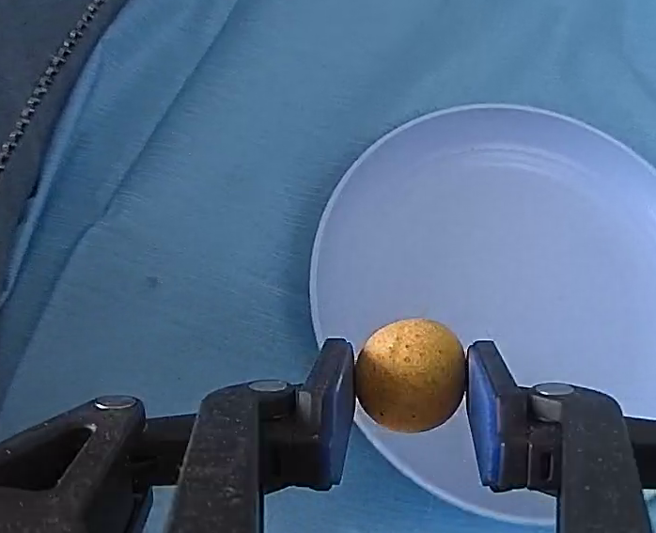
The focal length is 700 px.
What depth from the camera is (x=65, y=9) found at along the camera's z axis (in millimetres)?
285

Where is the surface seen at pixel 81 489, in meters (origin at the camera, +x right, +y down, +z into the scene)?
(-0.029, 0.027, 0.076)

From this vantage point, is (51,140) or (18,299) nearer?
(18,299)

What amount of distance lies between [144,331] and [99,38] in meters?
0.153

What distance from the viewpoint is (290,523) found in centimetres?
25.6

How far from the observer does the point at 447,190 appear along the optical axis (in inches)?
12.51

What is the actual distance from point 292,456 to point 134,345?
192mm

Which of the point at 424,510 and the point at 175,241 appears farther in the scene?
the point at 175,241

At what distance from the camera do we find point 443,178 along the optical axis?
318 millimetres

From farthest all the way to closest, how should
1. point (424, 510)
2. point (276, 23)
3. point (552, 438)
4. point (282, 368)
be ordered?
point (276, 23)
point (282, 368)
point (424, 510)
point (552, 438)

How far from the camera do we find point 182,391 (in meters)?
0.275

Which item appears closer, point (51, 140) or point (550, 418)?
point (550, 418)

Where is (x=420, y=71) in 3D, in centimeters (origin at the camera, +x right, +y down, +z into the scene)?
(4.8, -10.2, 35.6)

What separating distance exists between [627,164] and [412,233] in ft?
0.383

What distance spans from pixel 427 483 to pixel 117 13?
272 mm

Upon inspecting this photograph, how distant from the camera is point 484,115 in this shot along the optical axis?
0.321 metres

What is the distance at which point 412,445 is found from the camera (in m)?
0.261

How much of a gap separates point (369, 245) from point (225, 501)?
0.227m

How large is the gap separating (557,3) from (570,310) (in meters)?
0.202

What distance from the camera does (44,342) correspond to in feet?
0.908

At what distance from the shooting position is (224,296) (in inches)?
11.58

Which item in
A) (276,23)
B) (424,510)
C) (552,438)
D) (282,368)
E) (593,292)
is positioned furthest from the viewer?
(276,23)

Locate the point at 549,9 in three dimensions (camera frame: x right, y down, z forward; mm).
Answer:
(131, -153, 383)
